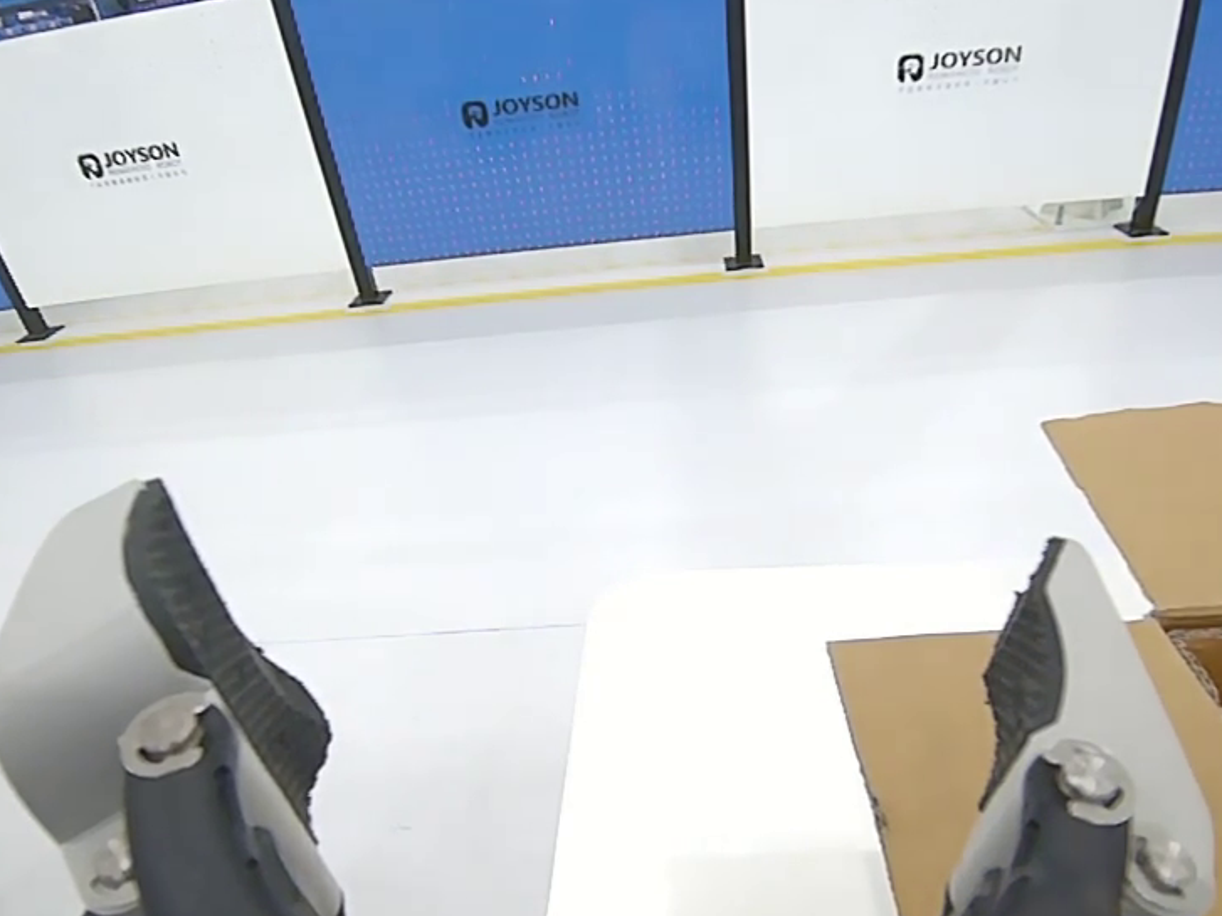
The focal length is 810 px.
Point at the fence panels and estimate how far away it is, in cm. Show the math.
Position in the image: (955, 73)
Edge pixels: (748, 65), (1172, 50)
Span in pixels = √((1172 − 748)² + (65 − 50)²) = 424 px
True span ≈ 136.8 cm
Distance from the camera = focal length × true span / span in pixels = 810 × 136.8 / 424 = 261.3 cm
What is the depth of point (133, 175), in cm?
282.8
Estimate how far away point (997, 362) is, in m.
2.24
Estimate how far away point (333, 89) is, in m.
2.65
